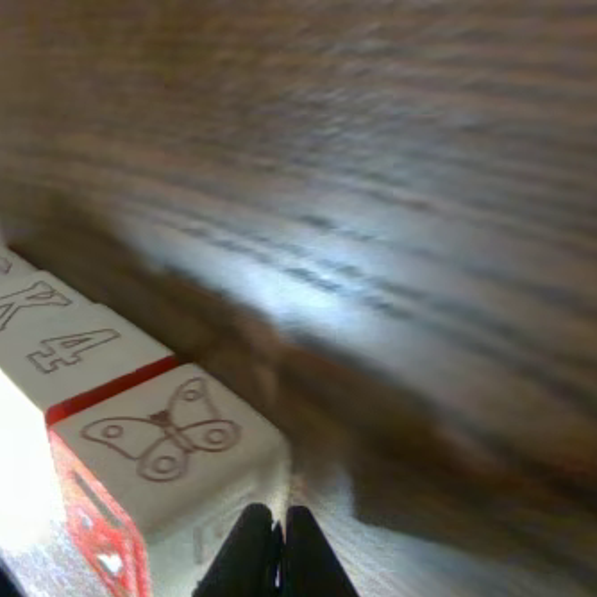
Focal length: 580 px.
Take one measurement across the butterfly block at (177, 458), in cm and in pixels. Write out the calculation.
True size ≈ 4.1 cm
Edge pixels: (82, 555), (236, 398)
Size in pixels = √((236 − 82)² + (555 − 398)²) = 220 px
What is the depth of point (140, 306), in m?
0.126
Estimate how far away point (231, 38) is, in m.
0.080
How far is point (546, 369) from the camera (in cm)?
6.2
